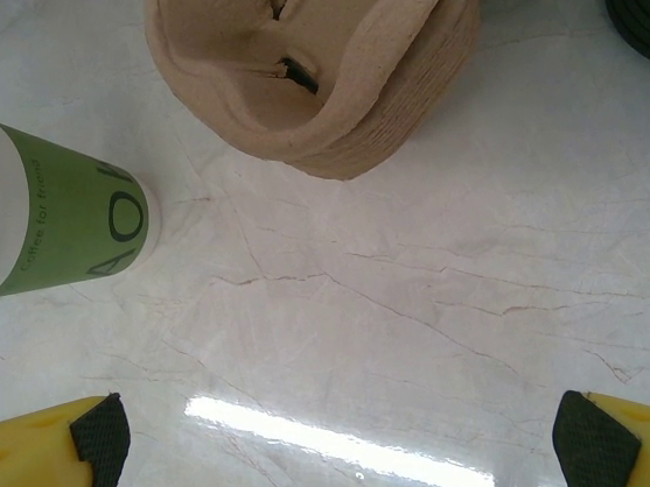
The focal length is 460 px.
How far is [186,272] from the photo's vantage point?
271 mm

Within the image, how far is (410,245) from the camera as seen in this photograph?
0.229 metres

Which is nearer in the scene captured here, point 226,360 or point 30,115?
point 226,360

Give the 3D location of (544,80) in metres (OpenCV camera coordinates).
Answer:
(0.102, -0.076, 0.210)

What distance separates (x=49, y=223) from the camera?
7.64 inches

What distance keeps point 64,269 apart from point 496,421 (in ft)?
0.706

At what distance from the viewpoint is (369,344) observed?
0.772 ft

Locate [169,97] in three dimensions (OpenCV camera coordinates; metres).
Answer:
(-0.093, -0.088, 0.277)

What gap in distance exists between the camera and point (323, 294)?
0.243m

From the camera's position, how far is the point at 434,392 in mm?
224

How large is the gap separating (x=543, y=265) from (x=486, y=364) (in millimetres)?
54

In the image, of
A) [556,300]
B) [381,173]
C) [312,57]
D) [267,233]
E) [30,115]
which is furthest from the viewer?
[30,115]

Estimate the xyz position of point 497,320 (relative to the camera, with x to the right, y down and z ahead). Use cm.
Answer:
(8.2, 3.7, 21.5)

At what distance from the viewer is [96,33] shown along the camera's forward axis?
0.970 feet

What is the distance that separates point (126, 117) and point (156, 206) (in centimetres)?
6.3

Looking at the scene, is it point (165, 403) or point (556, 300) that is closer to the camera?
point (556, 300)

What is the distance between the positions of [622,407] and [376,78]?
0.099 m

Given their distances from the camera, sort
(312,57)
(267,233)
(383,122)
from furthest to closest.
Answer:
(267,233)
(312,57)
(383,122)

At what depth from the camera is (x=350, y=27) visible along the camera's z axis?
0.581ft

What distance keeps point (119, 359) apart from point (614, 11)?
31.5 cm

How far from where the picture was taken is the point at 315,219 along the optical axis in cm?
24.6

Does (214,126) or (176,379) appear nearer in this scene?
(214,126)

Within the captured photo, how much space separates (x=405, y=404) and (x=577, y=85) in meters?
0.172
